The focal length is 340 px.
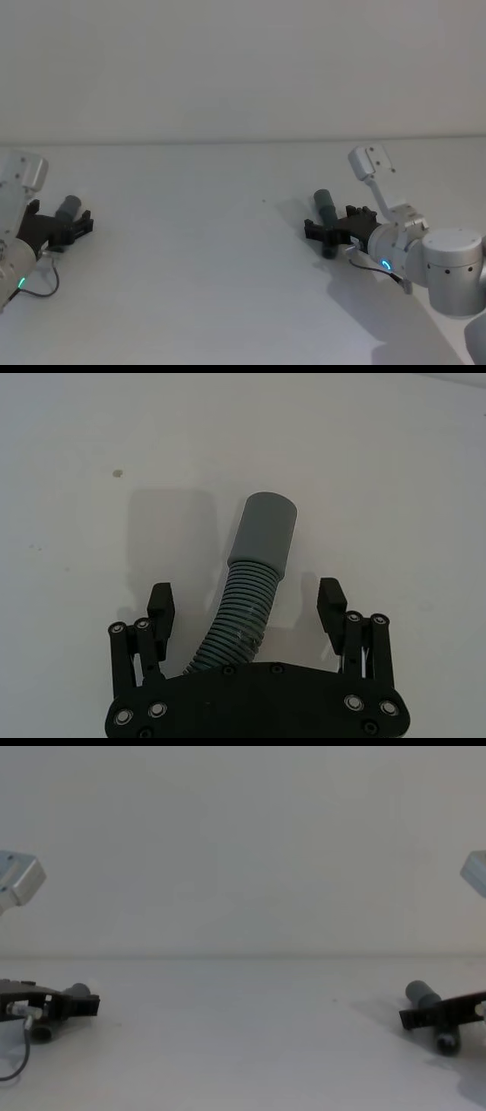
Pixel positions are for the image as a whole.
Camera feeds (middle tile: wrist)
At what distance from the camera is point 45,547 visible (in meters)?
0.176

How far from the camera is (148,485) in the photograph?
198 millimetres

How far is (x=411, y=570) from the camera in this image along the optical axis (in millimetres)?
203

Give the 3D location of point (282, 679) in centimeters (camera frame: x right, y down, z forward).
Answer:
(1.3, 4.1, 11.4)

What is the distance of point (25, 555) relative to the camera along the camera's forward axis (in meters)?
0.173

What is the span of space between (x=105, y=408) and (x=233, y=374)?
3.70 inches

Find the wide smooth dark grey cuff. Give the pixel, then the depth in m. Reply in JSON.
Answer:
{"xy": [264, 535], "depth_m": 0.159}

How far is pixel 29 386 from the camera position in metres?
0.229

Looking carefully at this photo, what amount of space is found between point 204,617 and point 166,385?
0.549 ft

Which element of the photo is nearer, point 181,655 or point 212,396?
point 181,655

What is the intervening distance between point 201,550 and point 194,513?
0.075 feet

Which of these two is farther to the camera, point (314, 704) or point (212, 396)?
point (212, 396)

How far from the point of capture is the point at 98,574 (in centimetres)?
17.2

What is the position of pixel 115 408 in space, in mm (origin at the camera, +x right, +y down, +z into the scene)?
(-86, -98, 224)

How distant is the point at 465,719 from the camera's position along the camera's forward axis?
0.172 metres

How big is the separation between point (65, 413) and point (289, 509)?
0.539 ft

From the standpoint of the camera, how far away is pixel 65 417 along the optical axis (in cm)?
21.8

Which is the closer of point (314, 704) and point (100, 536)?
point (314, 704)
